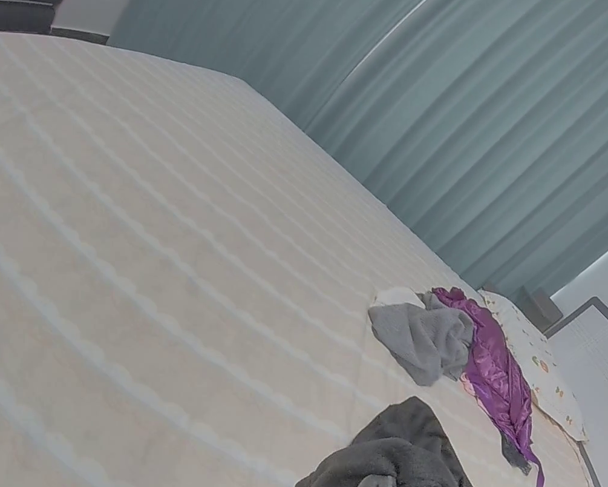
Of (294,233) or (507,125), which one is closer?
(294,233)

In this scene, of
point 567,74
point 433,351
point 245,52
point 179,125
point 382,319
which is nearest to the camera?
point 433,351

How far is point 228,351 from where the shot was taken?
0.322 m

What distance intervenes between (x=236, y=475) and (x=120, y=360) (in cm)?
13.7

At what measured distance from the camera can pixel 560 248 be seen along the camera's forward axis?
4.557 feet

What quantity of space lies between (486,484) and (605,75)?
1.945m

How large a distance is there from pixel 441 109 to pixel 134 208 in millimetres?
1518

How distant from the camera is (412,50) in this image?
1.440 metres

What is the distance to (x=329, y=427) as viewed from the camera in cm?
30.6

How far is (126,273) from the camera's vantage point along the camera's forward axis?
0.323m

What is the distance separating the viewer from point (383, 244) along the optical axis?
930 millimetres

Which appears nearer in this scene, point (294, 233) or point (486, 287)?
point (294, 233)

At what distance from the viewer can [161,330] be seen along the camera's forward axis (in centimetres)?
29.6

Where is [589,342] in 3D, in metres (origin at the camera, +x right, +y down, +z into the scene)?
(1.237, 0.384, 0.949)

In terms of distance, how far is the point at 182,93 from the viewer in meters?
0.843

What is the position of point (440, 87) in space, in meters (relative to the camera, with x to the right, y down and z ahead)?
(0.623, -0.813, 1.443)

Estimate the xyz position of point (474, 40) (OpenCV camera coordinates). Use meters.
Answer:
(0.749, -1.059, 1.316)

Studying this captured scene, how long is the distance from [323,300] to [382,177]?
4.277 feet

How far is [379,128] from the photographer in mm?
1605

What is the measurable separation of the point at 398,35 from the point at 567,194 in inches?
47.76

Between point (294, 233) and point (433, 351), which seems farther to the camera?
point (294, 233)

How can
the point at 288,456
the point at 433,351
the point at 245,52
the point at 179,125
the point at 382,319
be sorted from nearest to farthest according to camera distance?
the point at 288,456, the point at 433,351, the point at 382,319, the point at 179,125, the point at 245,52

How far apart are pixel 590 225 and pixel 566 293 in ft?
1.388
